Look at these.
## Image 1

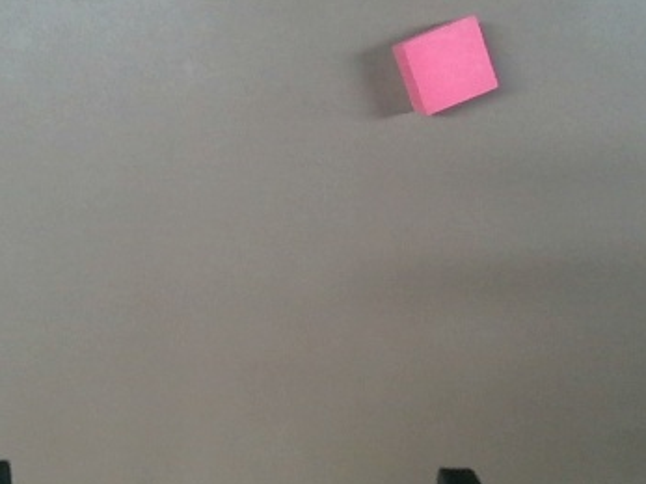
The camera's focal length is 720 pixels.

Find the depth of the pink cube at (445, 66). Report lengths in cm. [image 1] Approximately 56.5 centimeters
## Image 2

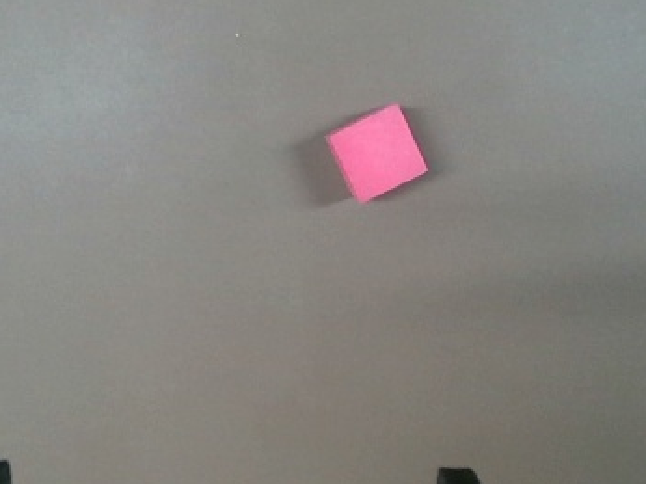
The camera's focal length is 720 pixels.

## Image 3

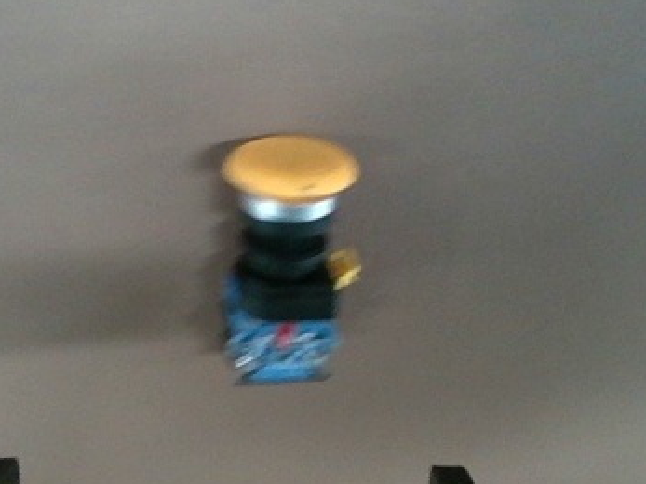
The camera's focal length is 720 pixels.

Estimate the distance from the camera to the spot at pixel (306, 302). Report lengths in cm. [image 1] Approximately 66.8 centimeters
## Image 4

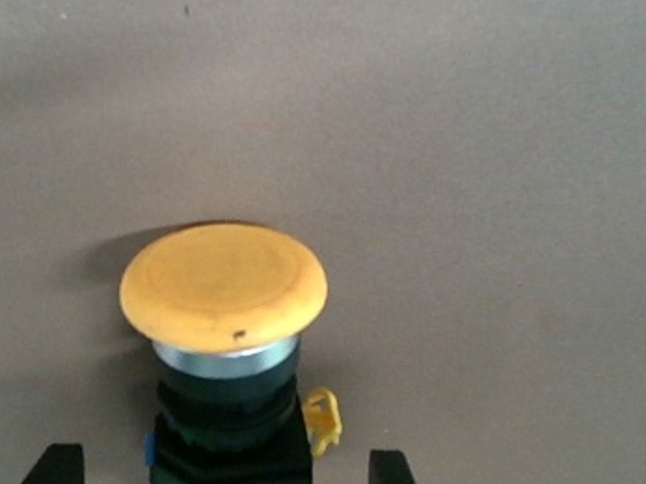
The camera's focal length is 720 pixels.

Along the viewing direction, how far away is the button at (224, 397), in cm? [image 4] Approximately 13.0 centimeters
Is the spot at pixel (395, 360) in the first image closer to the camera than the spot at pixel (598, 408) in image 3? No
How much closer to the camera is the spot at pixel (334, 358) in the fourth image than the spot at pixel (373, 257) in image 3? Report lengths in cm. 9.6 centimeters
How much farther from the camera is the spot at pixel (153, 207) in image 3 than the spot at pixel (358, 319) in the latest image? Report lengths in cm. 7.3 centimeters
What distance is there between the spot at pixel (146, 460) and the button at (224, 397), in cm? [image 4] Approximately 4.4 centimeters
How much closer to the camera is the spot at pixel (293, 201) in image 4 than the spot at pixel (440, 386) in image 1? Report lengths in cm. 54.3 centimeters
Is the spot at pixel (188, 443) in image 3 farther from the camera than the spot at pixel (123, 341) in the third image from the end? No
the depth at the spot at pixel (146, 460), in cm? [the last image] Approximately 16.2 centimeters
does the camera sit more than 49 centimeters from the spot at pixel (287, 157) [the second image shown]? Yes
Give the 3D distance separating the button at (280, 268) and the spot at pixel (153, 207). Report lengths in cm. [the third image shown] Approximately 4.8 centimeters
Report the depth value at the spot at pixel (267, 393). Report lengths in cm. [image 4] Approximately 13.5 centimeters
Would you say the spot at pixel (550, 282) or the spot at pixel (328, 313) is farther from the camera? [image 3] The spot at pixel (550, 282)
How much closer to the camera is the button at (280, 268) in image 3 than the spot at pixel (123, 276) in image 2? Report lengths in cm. 40.8 centimeters
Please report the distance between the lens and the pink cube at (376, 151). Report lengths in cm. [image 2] Approximately 57.0 centimeters
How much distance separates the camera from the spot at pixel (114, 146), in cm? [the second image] Approximately 61.7 centimeters
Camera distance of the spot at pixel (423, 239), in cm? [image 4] Approximately 15.8 centimeters
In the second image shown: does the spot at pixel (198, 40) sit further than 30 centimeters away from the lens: Yes
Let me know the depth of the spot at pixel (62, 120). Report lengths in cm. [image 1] Approximately 62.0 centimeters
